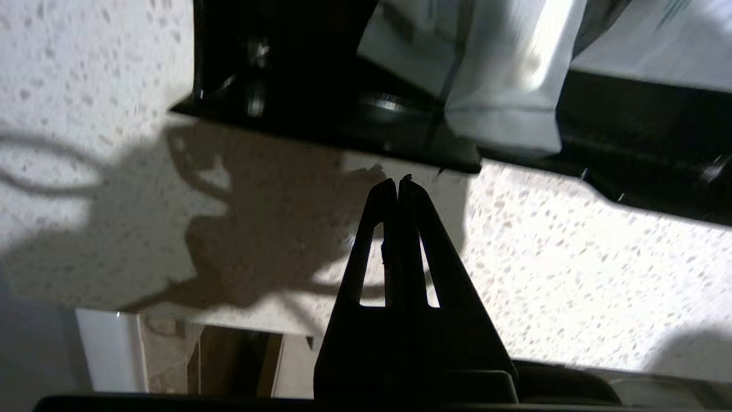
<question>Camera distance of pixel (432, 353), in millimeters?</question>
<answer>Roughly 75 mm.</answer>
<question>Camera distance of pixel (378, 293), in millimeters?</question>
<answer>Roughly 183 mm.</answer>
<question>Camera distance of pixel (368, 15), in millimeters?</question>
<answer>Roughly 124 mm.</answer>
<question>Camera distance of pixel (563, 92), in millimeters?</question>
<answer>Roughly 133 mm.</answer>
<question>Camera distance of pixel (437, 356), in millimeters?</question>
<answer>Roughly 74 mm.</answer>
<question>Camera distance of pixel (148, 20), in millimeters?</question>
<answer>Roughly 129 mm.</answer>
